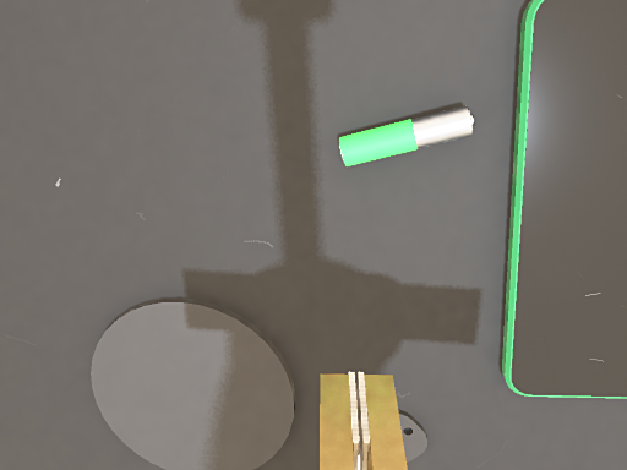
Any idea how far the battery at (x=407, y=135) is from pixel (x=47, y=451)? Answer in a sentence. The distance is about 9.3 in.
Which is nearer in depth, the coaster at (x=192, y=386) or the phone at (x=568, y=205)? Answer in a sentence. The phone is closer to the camera.
I want to know how far the battery at (x=407, y=135) is from the camera. Answer in a sentence. The depth is 6.4 in.
Is the camera more than 10 in away from pixel (x=98, y=11)? No
